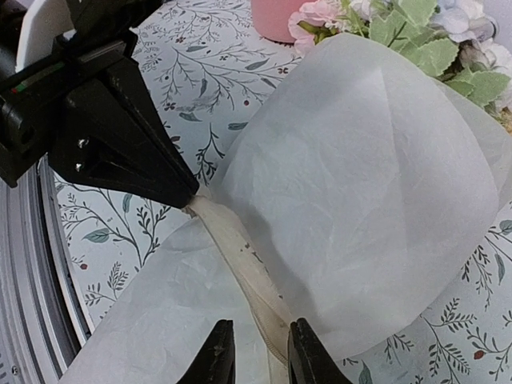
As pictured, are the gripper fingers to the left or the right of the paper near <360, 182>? left
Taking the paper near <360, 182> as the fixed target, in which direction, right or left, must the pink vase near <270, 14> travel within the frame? right
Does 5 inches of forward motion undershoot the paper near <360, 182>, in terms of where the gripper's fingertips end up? no
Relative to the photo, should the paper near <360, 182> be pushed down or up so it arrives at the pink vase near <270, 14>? up
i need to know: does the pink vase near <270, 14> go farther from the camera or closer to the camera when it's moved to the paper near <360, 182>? closer
